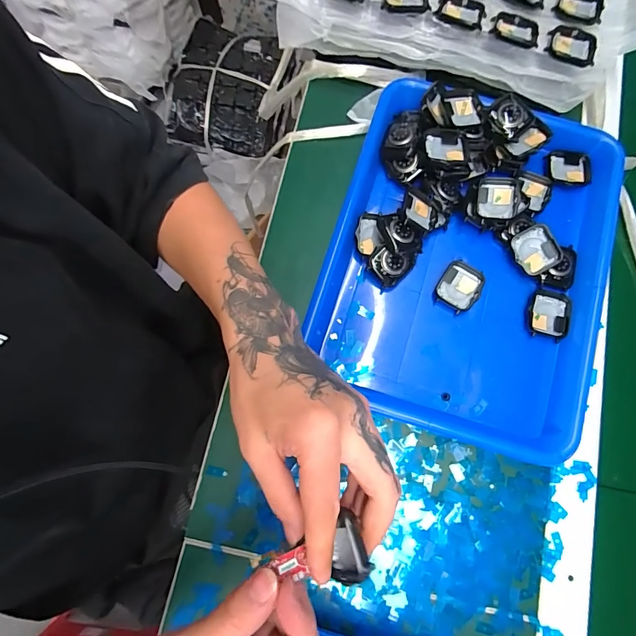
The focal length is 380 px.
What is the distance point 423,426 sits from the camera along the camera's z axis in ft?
1.00

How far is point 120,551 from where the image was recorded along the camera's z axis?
14.42 inches

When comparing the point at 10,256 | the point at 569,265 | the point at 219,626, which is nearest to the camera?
the point at 219,626

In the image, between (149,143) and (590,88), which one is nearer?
(149,143)

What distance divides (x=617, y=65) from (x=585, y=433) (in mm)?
372

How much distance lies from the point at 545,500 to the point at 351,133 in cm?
39.9

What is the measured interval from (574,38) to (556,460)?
39.7cm

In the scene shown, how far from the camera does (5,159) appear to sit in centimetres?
21.0

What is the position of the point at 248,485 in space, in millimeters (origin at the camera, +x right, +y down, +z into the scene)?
(-59, 147, 324)

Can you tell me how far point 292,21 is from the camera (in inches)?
15.86

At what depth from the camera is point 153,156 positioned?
30.7cm

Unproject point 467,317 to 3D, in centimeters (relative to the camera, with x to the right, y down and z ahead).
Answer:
(14.4, 0.1, 35.2)

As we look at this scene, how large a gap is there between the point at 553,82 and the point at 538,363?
0.28 meters

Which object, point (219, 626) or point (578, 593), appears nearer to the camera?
point (219, 626)

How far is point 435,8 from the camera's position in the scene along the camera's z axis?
0.38 meters

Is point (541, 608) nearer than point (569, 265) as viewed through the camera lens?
Yes

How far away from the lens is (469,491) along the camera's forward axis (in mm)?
312

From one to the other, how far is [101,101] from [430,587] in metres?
0.45

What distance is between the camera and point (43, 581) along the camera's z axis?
0.29 meters

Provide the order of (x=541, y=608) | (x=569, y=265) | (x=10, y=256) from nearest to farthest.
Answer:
(x=10, y=256) < (x=541, y=608) < (x=569, y=265)

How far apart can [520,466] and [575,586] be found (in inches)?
4.04

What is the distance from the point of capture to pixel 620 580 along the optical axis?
53.3cm

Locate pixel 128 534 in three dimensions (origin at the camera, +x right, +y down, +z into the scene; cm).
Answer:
(-18.4, 21.3, 36.8)
